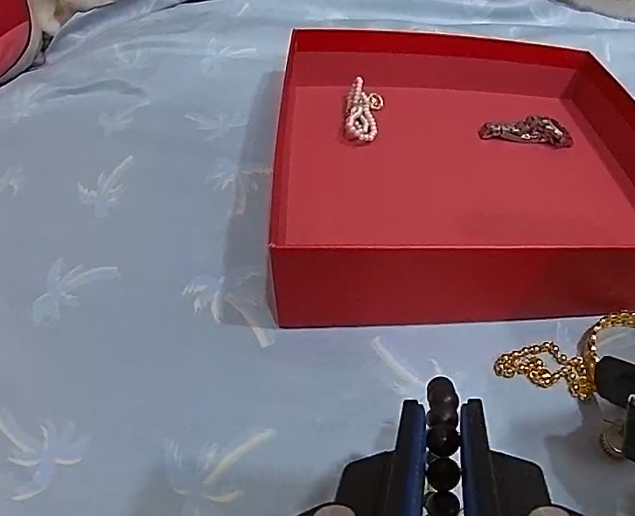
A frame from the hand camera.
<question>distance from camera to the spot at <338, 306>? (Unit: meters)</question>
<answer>0.231</answer>
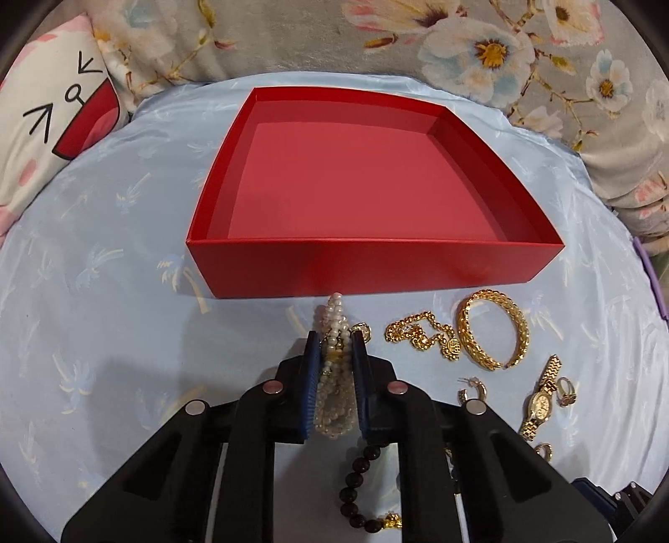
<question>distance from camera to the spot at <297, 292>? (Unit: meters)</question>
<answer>0.138</answer>
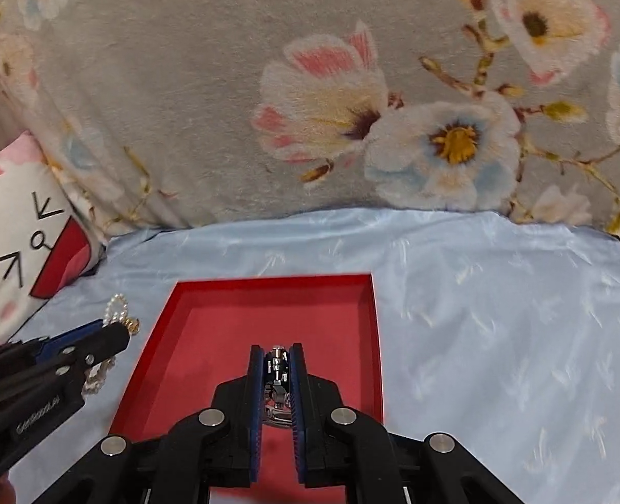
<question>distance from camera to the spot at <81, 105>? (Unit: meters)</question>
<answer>0.372</answer>
